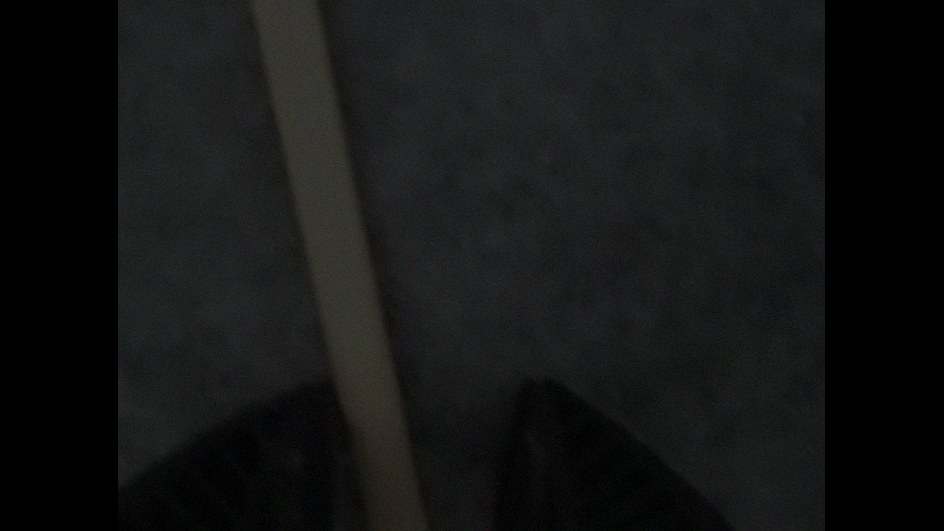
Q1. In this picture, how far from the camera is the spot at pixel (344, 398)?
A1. It's about 0.118 m away.

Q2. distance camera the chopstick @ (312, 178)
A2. About 0.112 m.

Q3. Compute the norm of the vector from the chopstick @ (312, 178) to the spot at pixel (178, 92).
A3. Around 0.015 m.

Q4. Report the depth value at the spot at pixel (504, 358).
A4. I'd estimate 0.125 m.

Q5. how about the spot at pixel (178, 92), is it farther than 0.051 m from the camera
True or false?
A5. true

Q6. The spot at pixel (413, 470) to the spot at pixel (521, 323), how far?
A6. approx 0.018 m

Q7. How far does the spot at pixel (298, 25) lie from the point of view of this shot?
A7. The depth is 0.109 m.

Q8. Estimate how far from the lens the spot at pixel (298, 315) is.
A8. 0.118 m or so.

